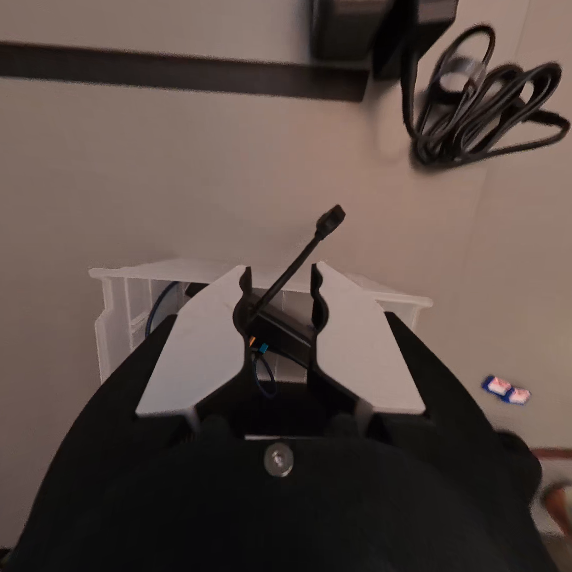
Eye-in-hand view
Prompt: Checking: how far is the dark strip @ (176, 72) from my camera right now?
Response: 20.9 centimeters

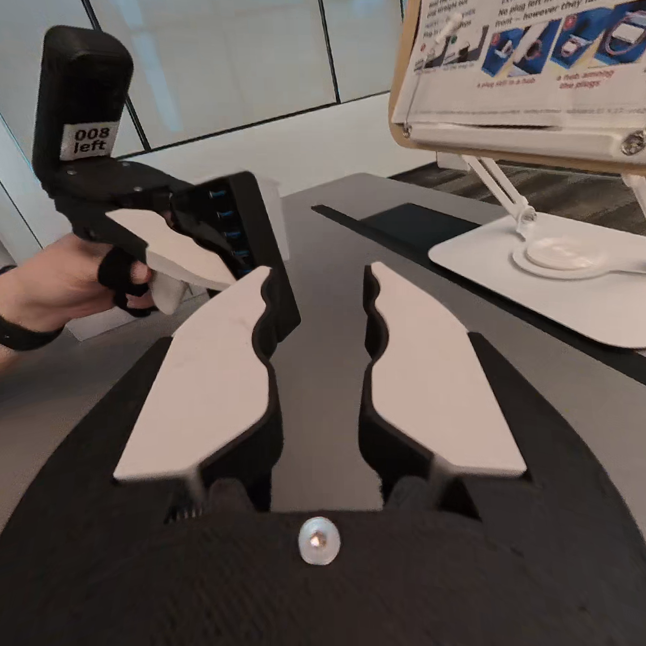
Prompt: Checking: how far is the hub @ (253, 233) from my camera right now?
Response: 21.1 centimeters

